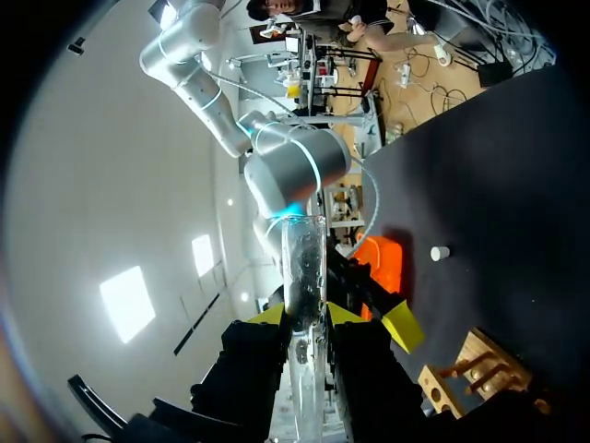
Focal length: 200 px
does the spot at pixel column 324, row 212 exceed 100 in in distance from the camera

no

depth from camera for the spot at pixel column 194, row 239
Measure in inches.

Close to 108.5 in.

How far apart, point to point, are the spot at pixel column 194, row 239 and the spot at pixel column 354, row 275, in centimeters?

About 314.1 cm, straight-line.

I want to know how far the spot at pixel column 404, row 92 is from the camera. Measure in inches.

That's 48.1 in.

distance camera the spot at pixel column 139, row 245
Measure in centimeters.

Its depth is about 152.1 cm.

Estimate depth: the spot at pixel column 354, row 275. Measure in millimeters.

187 mm from the camera.

